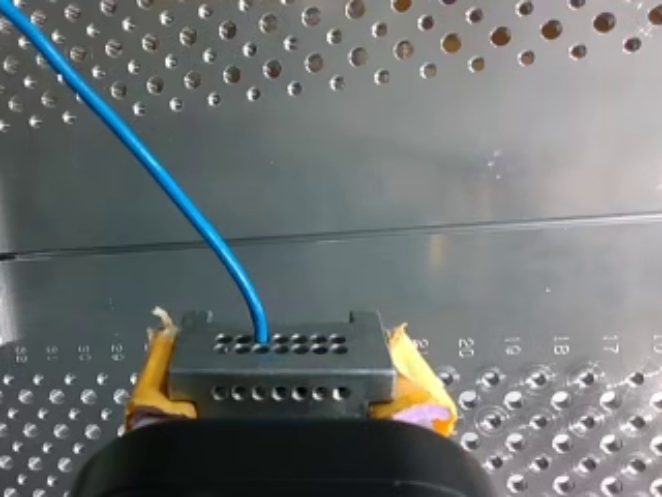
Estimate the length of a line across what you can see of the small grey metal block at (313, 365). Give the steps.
True span ≈ 3.9 cm
Opposite edges: (170, 365), (392, 365)
Span in the image = 392 - 170 = 222 px
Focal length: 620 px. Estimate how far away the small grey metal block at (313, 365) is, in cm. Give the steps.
Depth = focal length * true span / span in the image = 620 * 3.9 / 222 = 10.9 cm
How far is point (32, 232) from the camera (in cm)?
33.9
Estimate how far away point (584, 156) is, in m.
0.264
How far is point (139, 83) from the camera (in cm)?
31.0
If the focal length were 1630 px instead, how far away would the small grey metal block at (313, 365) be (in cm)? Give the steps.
Depth = focal length * true span / span in the image = 1630 * 3.9 / 222 = 28.6 cm
